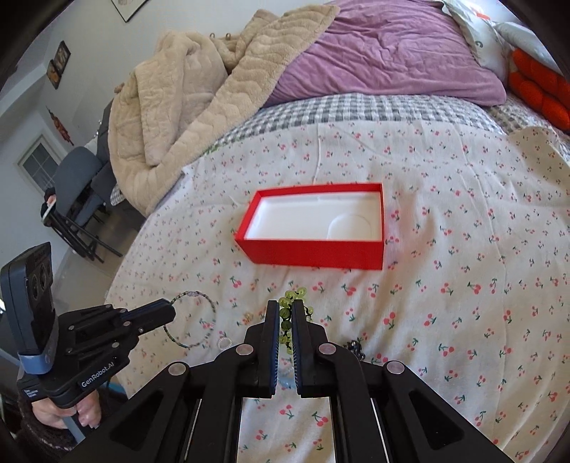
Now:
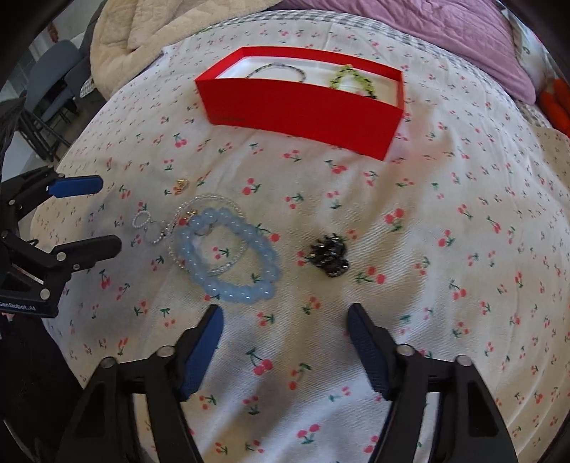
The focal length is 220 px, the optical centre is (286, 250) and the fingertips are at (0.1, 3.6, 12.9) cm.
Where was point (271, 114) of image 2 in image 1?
[297, 258]
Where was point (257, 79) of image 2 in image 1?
[282, 241]
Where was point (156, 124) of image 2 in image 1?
[210, 264]
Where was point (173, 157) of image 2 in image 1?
[235, 296]
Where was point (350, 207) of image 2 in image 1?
[361, 318]
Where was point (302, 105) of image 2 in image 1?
[317, 252]
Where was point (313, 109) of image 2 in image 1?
[324, 253]
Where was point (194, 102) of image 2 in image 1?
[235, 243]
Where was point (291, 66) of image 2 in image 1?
[300, 204]
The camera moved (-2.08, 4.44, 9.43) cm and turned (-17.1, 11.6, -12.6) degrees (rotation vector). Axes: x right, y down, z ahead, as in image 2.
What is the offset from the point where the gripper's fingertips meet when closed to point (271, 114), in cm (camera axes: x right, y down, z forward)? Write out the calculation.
Match in image 1: (297, 258)
Lens distortion: too large to triangulate
Depth by eye ≈ 15.9 cm
Right of the camera ≈ -1.3 cm
Down from the camera ≈ -11.4 cm
From the fingertips = (right, down, depth) − fingertips = (-1.3, -11.4, 15.9) − (0.1, 3.6, 12.9) = (-1.4, -15.0, 3.0) cm
Between the fingers? no
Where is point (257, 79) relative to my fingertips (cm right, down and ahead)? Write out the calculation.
Match in image 1: (282, 241)
Lens distortion: too large to triangulate
Depth by eye ≈ 12.9 cm
Right of the camera ≈ -2.2 cm
Down from the camera ≈ -13.0 cm
From the fingertips = (right, down, depth) − fingertips = (-2.2, -13.0, 12.9) − (0.1, 3.6, 12.9) = (-2.3, -16.6, 0.0) cm
Between the fingers? no
